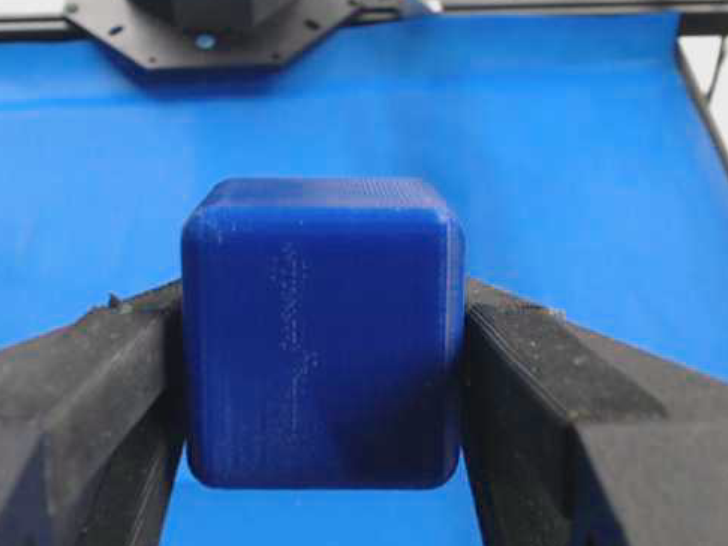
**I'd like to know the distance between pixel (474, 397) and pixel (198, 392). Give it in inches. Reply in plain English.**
The distance of pixel (474, 397) from pixel (198, 392) is about 1.6 inches.

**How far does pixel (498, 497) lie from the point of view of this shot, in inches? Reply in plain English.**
The image puts pixel (498, 497) at a depth of 5.2 inches.

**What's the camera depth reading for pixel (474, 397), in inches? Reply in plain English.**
From where the picture was taken, pixel (474, 397) is about 5.6 inches away.

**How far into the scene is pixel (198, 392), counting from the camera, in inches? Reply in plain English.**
The range from the camera to pixel (198, 392) is 5.2 inches.

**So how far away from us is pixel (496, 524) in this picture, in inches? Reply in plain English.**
Relative to the camera, pixel (496, 524) sits at a depth of 5.2 inches.

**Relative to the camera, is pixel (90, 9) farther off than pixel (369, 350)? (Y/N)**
Y.

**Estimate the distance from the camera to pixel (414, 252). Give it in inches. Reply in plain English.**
Along the camera's viewing axis, pixel (414, 252) is 5.0 inches out.

